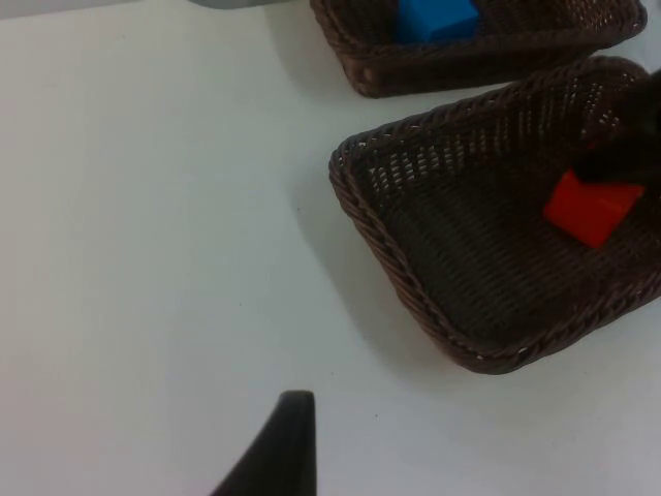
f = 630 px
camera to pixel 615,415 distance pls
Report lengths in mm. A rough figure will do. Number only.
423

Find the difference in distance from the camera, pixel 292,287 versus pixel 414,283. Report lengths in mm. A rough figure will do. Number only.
60

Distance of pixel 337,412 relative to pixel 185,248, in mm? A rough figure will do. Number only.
160

